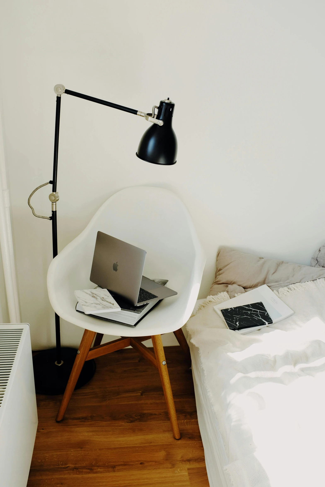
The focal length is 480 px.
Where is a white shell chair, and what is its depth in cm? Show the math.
Pixel: (162, 260)
Endpoints: (59, 420), (156, 188)
Size in the image = √((156 − 59)² + (420 − 188)²) = 251 px
Actual size ≈ 103.6 cm
Depth = focal length × actual size / size in the image = 480 × 103.6 / 251 = 198.1 cm
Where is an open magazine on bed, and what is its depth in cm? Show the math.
Pixel: (253, 310)
Endpoints: (219, 315), (288, 306)
Size in the image = √((288 − 219)² + (315 − 306)²) = 70 px
Actual size ≈ 28.4 cm
Depth = focal length × actual size / size in the image = 480 × 28.4 / 70 = 194.7 cm
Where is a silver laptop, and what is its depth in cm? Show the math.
Pixel: (124, 271)
Endpoints: (95, 245), (162, 299)
Size in the image = √((162 − 95)² + (299 − 245)²) = 86 px
Actual size ≈ 31.7 cm
Depth = focal length × actual size / size in the image = 480 × 31.7 / 86 = 176.9 cm
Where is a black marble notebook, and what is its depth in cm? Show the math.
Pixel: (247, 316)
Endpoints: (224, 317), (269, 314)
Size in the image = √((269 − 224)² + (317 − 314)²) = 45 px
Actual size ≈ 18.2 cm
Depth = focal length × actual size / size in the image = 480 × 18.2 / 45 = 194.1 cm
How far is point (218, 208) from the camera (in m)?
2.192
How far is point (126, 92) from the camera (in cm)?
194.3
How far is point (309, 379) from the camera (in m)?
1.585
